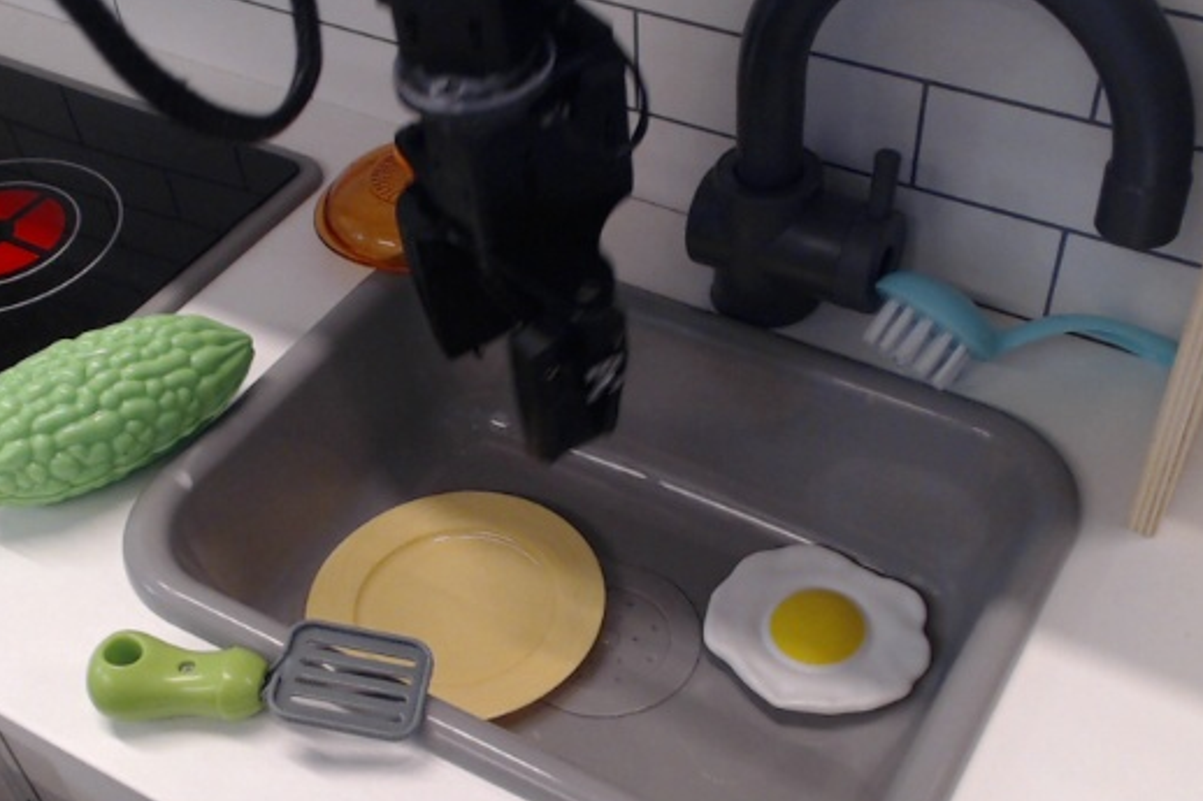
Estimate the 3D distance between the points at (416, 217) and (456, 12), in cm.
8.9
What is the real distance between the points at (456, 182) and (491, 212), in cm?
1.3
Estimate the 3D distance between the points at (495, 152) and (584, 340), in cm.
5.1
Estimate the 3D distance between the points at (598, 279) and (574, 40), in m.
0.06
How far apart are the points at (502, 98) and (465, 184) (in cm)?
3.0
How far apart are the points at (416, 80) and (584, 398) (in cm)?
10.0
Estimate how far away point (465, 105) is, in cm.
32.9
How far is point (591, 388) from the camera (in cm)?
36.3
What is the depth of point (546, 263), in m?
0.36
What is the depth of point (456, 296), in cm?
42.3
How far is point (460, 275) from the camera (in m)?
0.42
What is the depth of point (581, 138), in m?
0.36
